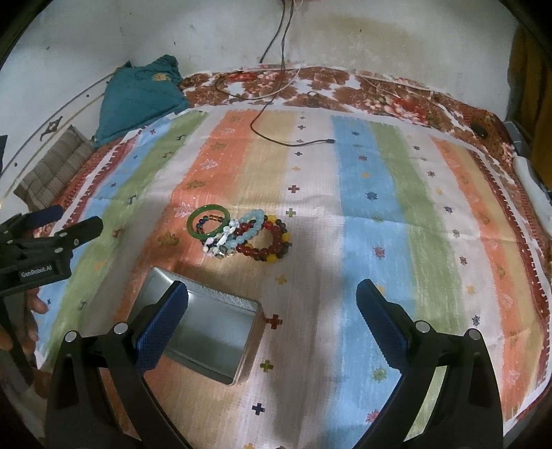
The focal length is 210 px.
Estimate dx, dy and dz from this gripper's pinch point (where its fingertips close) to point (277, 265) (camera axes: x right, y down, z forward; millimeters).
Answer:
(1, 18, 163)

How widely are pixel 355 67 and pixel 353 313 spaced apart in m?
0.938

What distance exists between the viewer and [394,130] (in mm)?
513

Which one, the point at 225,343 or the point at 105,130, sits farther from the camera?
the point at 105,130

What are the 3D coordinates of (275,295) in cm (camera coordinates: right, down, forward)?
(0.1, 9.0, 26.7)

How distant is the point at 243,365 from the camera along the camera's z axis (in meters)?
0.162

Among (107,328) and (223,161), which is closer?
(107,328)

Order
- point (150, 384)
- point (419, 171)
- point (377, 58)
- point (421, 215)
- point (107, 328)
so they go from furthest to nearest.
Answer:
1. point (377, 58)
2. point (419, 171)
3. point (421, 215)
4. point (107, 328)
5. point (150, 384)

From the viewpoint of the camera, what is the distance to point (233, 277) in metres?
0.284

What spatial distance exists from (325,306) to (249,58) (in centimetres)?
100.7

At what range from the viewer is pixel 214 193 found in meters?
0.377

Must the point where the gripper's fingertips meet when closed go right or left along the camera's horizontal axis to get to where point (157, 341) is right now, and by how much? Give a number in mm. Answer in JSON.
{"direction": "left", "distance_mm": 52}

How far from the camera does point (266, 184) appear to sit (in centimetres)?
38.5

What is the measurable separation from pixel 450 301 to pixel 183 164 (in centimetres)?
58.7

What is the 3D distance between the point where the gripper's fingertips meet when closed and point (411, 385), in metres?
0.098

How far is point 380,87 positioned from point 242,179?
69.8 centimetres

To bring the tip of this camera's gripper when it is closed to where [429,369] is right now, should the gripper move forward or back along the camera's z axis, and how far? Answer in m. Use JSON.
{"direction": "back", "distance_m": 0.086}

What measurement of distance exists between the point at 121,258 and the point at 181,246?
0.399 ft

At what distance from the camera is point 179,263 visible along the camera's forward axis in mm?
295

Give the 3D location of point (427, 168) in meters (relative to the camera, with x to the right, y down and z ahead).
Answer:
(0.375, -0.143, 0.411)

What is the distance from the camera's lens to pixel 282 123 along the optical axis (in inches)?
20.56

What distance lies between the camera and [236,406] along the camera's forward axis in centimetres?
17.6

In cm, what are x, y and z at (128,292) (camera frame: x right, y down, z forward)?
(-22.5, 10.0, 25.8)

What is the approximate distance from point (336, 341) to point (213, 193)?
12.45 inches

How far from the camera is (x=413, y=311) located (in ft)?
0.766

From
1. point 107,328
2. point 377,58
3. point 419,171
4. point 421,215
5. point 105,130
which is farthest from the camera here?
point 377,58

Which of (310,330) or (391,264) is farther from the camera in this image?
(391,264)
